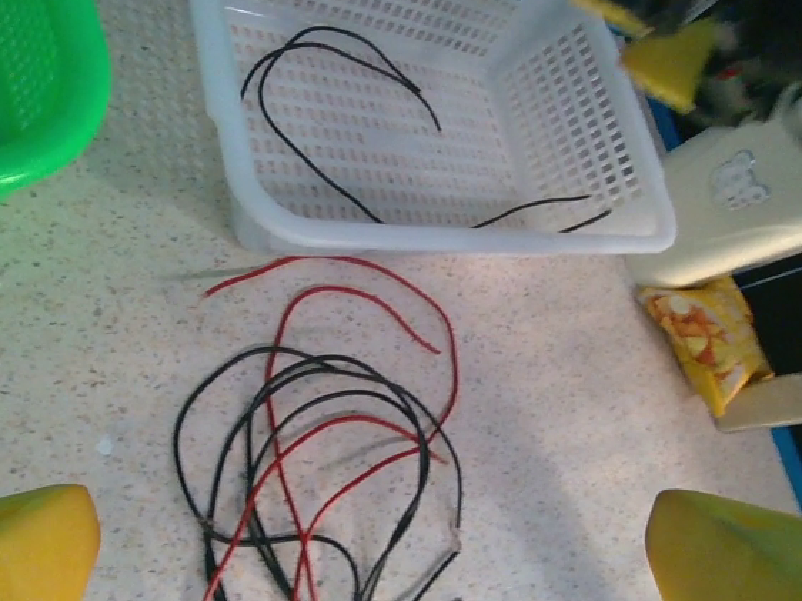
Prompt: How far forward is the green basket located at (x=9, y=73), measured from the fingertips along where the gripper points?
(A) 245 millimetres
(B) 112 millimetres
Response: (A)

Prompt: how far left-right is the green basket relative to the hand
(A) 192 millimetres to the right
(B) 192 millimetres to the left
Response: (B)

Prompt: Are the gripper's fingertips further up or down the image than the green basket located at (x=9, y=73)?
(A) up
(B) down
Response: (B)

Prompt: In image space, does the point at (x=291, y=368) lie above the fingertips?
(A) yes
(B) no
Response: (A)

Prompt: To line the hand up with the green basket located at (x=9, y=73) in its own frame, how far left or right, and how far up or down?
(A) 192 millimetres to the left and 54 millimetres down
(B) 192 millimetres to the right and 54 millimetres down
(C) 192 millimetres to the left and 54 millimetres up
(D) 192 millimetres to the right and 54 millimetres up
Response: (C)

